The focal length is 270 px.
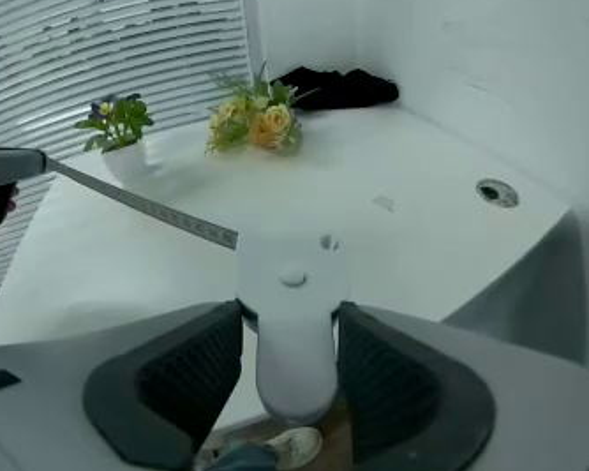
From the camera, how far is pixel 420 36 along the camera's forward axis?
0.415 metres

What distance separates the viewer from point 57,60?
377mm

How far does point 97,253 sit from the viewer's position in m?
0.307

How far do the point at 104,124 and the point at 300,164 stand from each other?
32.2cm

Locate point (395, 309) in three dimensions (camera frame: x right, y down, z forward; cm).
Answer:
(9.3, 7.1, 24.3)

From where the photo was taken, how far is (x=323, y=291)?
0.111 m

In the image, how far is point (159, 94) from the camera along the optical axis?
0.527 m

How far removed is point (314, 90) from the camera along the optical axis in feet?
1.881

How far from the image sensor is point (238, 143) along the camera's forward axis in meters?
0.477

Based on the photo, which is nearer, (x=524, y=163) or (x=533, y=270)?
(x=533, y=270)

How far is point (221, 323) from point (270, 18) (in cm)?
64.2

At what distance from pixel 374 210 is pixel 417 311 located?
5.51 inches

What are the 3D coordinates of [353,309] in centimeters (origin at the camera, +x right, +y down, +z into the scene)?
(2.3, 2.9, 10.5)

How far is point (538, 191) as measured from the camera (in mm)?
325

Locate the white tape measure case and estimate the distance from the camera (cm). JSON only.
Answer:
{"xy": [293, 337], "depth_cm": 10.3}

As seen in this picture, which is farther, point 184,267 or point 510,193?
point 510,193

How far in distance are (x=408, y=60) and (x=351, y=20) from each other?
0.210m

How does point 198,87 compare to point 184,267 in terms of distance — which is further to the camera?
point 198,87
